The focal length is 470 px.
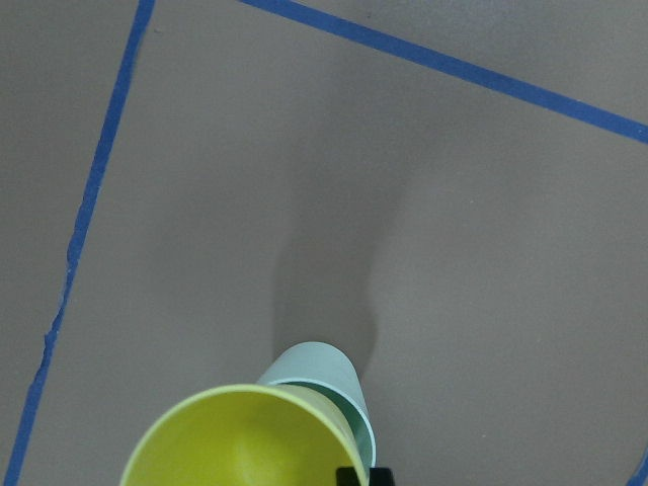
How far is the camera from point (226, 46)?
0.276m

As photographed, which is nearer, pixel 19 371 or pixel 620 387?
pixel 620 387

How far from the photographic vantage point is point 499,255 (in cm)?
28.5

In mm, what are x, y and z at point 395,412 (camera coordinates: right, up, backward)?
(47, -112, -306)

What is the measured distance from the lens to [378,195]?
0.284m

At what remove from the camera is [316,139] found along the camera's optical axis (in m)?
0.281

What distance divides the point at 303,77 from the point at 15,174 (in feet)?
0.635

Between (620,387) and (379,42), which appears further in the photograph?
(620,387)

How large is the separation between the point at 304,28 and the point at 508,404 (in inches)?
10.42

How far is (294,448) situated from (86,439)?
0.195 m

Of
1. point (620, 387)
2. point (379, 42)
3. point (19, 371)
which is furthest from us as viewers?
point (19, 371)

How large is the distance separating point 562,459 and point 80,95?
384 millimetres

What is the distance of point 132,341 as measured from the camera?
0.310 m

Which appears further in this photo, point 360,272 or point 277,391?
point 360,272

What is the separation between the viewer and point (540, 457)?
0.998 ft

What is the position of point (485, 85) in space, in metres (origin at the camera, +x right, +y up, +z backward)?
(0.093, 0.090, -0.270)

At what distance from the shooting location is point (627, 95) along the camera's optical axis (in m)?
0.265

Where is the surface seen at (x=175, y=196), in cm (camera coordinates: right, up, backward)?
(-9.3, 2.8, -29.3)

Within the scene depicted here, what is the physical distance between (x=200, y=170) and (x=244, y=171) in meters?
0.027

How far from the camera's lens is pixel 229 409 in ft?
0.644

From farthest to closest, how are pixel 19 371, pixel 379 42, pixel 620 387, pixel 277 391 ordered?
pixel 19 371 → pixel 620 387 → pixel 379 42 → pixel 277 391

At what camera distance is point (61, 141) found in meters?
0.292

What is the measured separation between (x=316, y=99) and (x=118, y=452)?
0.273m
